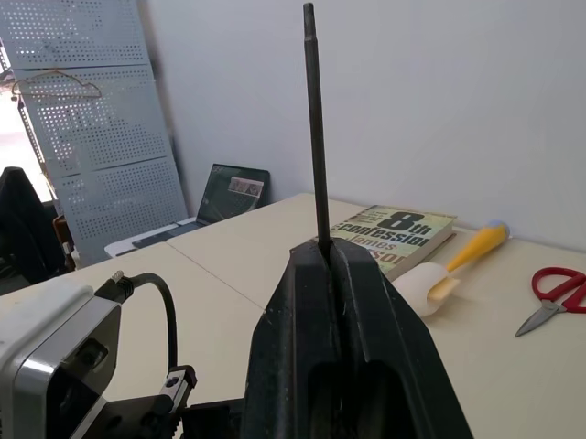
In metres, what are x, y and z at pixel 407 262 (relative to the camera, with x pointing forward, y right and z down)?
(0.516, 0.169, 0.062)

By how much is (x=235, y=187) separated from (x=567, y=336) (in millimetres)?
1097

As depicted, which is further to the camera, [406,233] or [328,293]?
[406,233]

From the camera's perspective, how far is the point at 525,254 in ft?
1.730

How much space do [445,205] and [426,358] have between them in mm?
695

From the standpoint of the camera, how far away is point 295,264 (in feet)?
0.259

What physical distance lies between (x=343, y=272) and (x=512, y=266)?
0.521 metres

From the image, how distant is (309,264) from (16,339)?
0.104 metres

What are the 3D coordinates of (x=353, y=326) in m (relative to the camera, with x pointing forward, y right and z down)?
(0.064, 0.011, 0.019)

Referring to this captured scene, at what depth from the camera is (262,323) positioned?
68mm

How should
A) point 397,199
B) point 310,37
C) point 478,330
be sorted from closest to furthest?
point 310,37
point 478,330
point 397,199

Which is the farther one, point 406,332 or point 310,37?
point 310,37

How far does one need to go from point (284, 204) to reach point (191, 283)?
1.377 feet

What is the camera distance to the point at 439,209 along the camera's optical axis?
711 mm

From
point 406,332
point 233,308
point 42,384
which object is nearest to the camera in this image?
point 406,332

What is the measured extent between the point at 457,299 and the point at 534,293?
0.298ft

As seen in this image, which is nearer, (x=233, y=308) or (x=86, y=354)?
(x=86, y=354)

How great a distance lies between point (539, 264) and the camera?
495 mm

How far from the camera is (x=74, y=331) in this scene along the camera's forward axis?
0.421 ft

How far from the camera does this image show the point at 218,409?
180 millimetres

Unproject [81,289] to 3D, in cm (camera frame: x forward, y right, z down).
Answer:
(14.5, -8.5, 2.9)

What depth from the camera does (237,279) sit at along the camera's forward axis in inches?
23.08

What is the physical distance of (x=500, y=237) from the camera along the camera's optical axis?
54.1 cm
